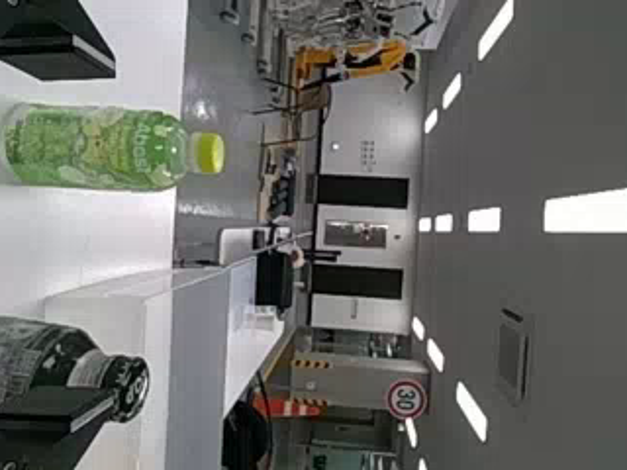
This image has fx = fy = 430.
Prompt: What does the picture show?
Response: A sideways view of a large indoor workspace, with two bottles on a white surface near dark gripper fingers, and an orange robot arm, a round sign and ceiling lights in the background.

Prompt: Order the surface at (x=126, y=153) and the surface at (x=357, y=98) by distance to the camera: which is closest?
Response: the surface at (x=126, y=153)

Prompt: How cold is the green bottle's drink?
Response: I can't tell its temperature from a photo.

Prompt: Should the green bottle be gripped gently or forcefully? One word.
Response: Gently

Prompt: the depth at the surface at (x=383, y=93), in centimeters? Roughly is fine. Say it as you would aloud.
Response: seven hundred fifty-four centimetres

